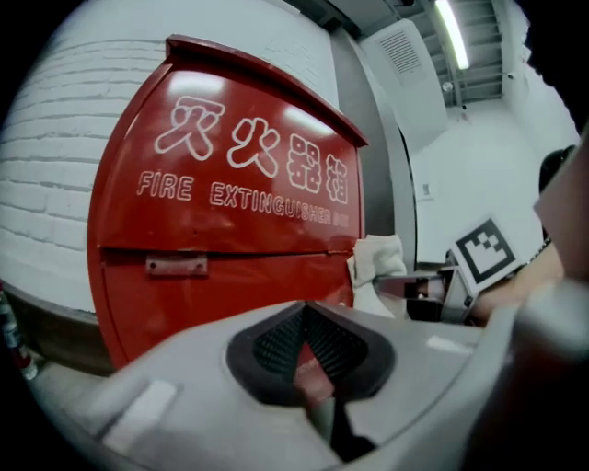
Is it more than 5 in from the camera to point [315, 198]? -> yes
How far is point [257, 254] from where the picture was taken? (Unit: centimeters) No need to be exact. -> 12
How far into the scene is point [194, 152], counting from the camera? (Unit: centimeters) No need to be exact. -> 8
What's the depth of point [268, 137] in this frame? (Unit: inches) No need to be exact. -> 5
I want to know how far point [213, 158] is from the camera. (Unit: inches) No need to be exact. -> 4
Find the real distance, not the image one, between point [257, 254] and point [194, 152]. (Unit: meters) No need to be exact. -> 0.10
